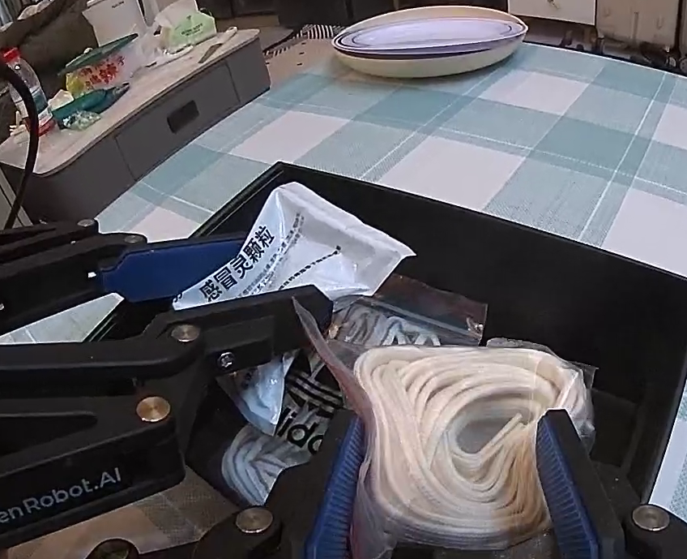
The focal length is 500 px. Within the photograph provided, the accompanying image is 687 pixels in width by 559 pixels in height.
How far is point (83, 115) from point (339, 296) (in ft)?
3.319

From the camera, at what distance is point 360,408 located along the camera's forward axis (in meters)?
0.131

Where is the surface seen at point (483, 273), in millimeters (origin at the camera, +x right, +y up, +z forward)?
(50, 2, 175)

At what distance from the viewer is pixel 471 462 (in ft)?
0.384

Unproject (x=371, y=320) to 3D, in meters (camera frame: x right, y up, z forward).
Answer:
(0.011, -0.016, 0.193)

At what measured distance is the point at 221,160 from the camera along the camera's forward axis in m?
0.395

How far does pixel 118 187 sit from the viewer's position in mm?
889

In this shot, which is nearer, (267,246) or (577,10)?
(267,246)

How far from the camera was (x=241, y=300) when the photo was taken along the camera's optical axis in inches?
5.34

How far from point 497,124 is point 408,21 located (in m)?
0.249

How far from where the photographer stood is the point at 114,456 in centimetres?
8.3

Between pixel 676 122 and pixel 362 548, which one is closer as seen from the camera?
pixel 362 548

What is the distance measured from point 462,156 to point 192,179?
21.1cm

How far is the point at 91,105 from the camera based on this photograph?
0.953 meters

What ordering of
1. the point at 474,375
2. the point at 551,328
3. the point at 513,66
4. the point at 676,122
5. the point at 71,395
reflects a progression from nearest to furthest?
the point at 71,395 → the point at 474,375 → the point at 551,328 → the point at 676,122 → the point at 513,66

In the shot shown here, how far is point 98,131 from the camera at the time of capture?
32.97 inches

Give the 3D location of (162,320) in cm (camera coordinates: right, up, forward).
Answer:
(-4.7, -1.0, 12.2)

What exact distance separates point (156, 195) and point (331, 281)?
0.898 feet

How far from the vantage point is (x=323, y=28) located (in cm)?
219.1

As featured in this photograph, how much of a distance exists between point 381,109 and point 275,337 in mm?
308

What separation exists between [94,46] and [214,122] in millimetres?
671

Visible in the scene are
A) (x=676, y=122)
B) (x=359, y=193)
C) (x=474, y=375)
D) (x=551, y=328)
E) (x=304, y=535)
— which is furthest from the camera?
(x=676, y=122)

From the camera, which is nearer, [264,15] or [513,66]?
[513,66]
